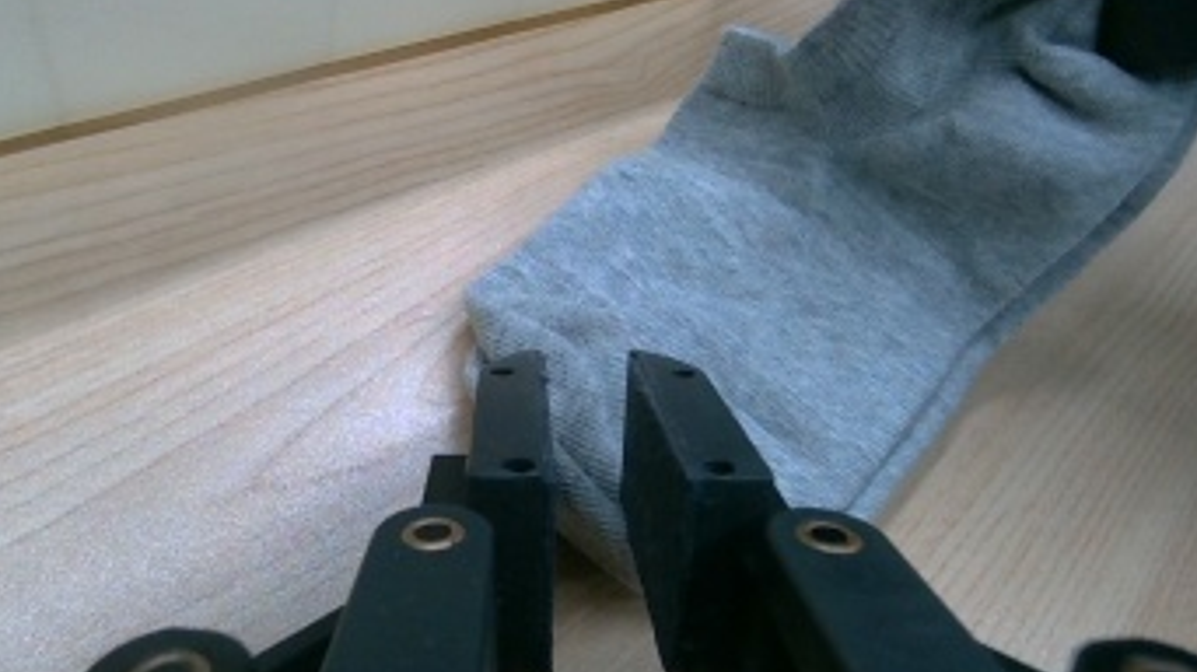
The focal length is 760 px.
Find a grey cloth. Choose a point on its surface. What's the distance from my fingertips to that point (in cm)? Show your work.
Where the fingertips would meet: pixel (576, 425), depth ≈ 11.4 cm
Grey cloth: pixel (901, 166), depth ≈ 15.4 cm
Forward = object depth - fingertip depth = 15.4 - 11.4 = 4.0 cm
Right of the fingertips ≈ 7.0 cm
Down from the fingertips ≈ -5.0 cm
Straight-line distance = sqrt(forward^2 + right^2 + down^2) = sqrt(4.0^2 + 7.0^2 + (-5.0)^2) = 9.5 cm
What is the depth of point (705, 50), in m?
0.23
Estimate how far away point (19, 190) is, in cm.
13.6
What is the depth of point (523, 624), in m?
0.08
